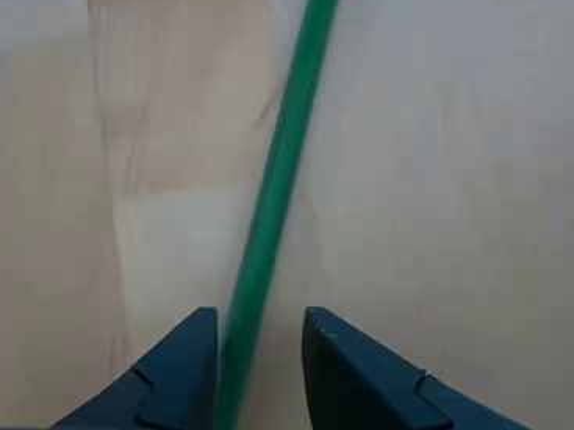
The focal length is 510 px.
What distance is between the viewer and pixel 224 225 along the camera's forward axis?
0.124m

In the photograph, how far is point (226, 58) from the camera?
0.135 m

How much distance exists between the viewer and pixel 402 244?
12.7cm

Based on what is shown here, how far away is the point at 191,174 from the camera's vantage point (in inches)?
4.98

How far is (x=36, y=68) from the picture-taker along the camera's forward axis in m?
0.130

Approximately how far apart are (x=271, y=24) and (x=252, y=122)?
2.9cm

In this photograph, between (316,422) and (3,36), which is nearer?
(316,422)

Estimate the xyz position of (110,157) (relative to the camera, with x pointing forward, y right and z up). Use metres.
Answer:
(0.126, -0.045, 0.015)

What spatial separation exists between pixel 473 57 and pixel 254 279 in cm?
8.2

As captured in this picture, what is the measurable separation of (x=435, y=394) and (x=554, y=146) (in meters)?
0.092

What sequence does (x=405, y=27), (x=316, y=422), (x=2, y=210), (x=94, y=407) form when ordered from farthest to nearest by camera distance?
(x=405, y=27), (x=2, y=210), (x=316, y=422), (x=94, y=407)

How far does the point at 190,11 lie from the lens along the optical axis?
5.44 inches

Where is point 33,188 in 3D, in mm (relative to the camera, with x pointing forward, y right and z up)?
(122, -64, 7)

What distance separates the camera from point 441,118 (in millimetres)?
136

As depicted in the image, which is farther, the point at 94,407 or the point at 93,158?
the point at 93,158

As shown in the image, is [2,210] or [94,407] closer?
[94,407]

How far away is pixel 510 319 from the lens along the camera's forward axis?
0.125 m

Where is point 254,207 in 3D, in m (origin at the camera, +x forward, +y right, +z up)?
(0.126, -0.009, 0.002)

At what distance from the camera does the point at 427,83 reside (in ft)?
0.454

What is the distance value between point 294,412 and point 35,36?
11.9 cm

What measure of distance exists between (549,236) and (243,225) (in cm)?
7.4

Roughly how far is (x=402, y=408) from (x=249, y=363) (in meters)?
0.057

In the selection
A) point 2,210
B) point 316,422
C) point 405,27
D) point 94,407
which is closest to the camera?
point 94,407
